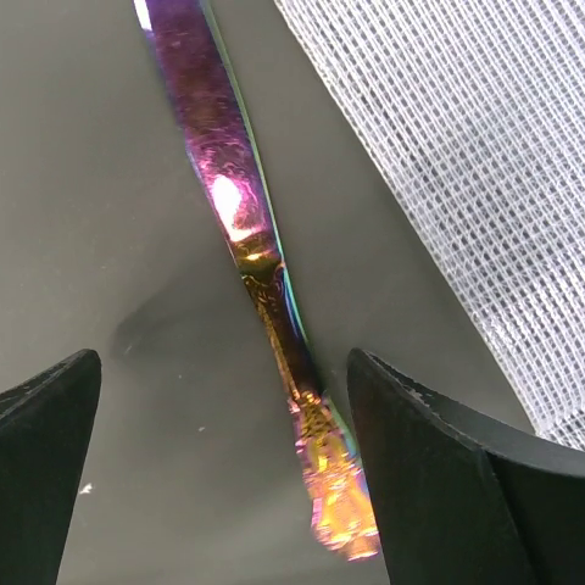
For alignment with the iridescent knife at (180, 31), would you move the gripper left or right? left
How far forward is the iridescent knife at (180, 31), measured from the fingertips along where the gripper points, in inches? 2.4 in
